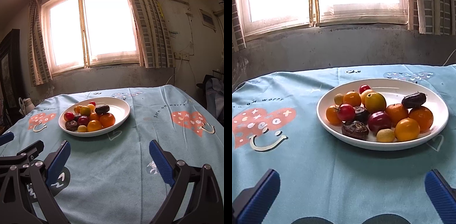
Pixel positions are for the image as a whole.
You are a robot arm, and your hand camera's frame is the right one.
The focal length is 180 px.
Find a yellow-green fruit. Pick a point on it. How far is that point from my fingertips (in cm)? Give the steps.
Where the fingertips would meet: at (351, 165), depth ~ 13.1 cm
Yellow-green fruit: at (375, 103), depth ~ 31.3 cm
Ahead = object depth - fingertip depth = 31.3 - 13.1 = 18.2 cm
Right of the fingertips ~ 4.2 cm
Down from the fingertips ~ -6.2 cm
Total distance = sqrt(ahead**2 + right**2 + down**2) = sqrt(18.2**2 + 4.2**2 + (-6.2)**2) = 19.7 cm
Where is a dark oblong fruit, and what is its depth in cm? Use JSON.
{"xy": [414, 100], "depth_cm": 28.1}
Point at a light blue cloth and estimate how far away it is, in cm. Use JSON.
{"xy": [308, 167], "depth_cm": 25.6}
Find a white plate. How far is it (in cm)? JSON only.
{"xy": [435, 104], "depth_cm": 35.2}
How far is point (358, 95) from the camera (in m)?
0.370
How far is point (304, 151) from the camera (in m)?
0.283
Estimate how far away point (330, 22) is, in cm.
93.0
